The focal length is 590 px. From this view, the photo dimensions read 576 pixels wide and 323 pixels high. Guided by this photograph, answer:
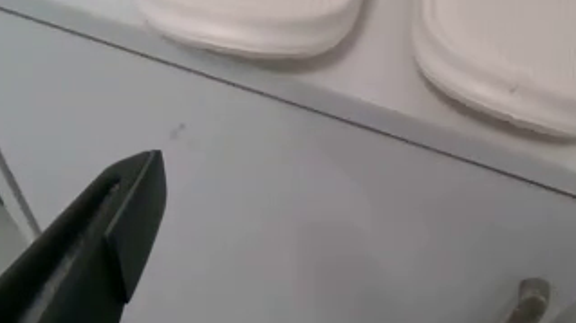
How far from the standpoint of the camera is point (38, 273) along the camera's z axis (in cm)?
8.8

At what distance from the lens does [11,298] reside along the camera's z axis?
3.29 inches

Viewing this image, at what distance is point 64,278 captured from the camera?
8.9 cm

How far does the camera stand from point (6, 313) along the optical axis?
0.08 metres

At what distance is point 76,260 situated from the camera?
3.58 inches
